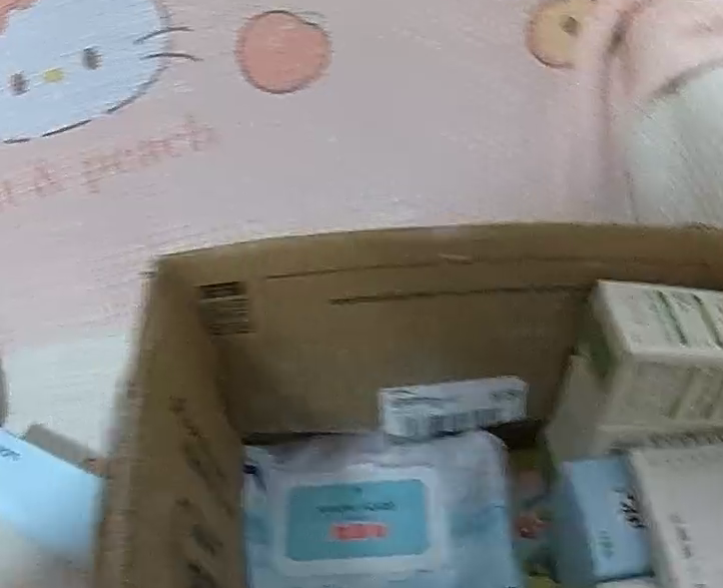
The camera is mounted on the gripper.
greater camera distance (point (431, 398), point (548, 23))	point (548, 23)
point (624, 101) camera range	41.8 cm
less depth (point (615, 254) vs point (442, 408))	point (615, 254)
Euclidean point (431, 398)–point (432, 369)	2.0 cm
viewer distance to point (327, 330)	29.4 cm
depth of point (432, 369)	31.6 cm
distance between point (615, 254) and point (327, 330)	14.6 cm
distance between point (548, 23) and point (442, 408)	31.7 cm
